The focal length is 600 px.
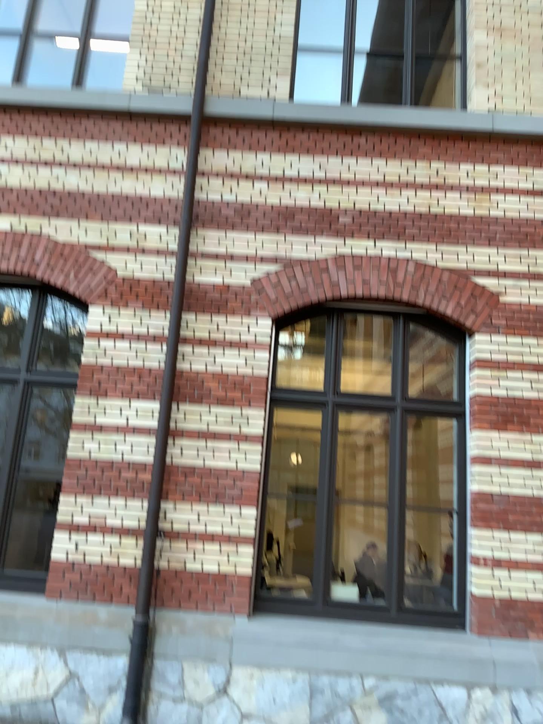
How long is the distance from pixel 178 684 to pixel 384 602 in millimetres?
1655

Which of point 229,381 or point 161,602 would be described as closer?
point 161,602

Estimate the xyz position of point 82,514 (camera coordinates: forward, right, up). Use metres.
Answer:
(4.70, -1.48, -1.26)

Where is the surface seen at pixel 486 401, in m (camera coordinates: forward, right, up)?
(4.87, 1.75, -0.38)

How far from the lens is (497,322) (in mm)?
4941

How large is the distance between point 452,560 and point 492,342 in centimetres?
179

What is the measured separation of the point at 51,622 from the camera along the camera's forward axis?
4.44m

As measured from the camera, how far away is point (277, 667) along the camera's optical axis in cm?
433

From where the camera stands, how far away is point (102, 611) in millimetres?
4457

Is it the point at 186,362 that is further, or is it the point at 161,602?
the point at 186,362

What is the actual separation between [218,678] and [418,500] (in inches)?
81.4

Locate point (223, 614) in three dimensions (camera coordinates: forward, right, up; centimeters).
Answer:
(450, -35, -195)

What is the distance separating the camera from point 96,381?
4934mm

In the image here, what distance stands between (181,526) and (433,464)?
2111 millimetres

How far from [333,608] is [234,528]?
3.20 feet

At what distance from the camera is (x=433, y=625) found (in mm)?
4527

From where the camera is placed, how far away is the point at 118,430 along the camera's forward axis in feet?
15.9

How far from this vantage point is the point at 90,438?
4.82 m

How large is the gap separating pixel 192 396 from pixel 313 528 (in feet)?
4.83

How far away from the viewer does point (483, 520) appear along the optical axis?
466cm
